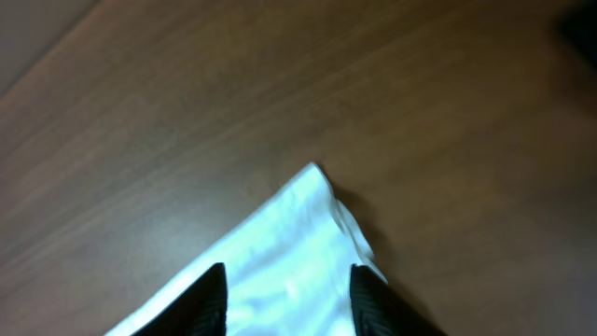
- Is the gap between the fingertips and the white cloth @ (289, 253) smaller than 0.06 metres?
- No.
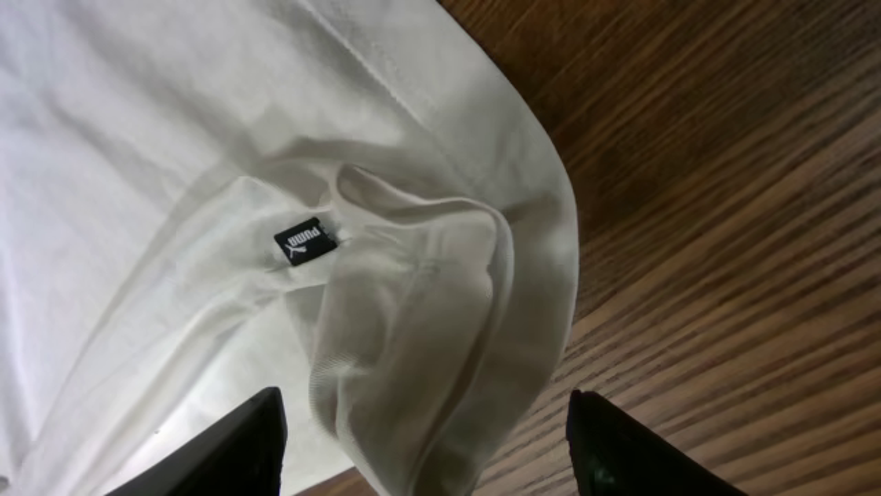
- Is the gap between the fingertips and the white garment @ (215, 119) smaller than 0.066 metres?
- No.
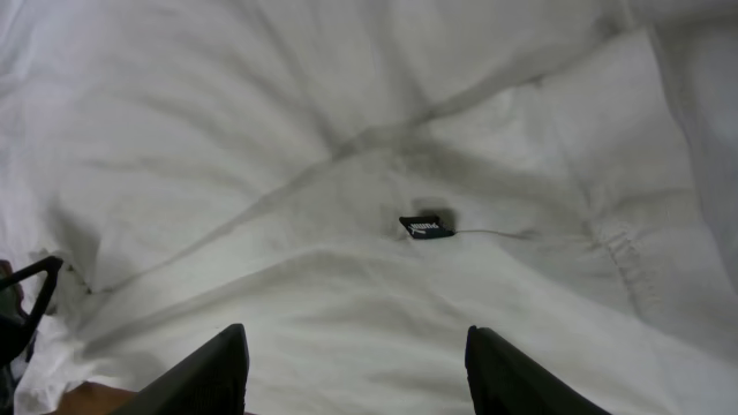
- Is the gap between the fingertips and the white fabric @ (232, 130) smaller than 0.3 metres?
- Yes.
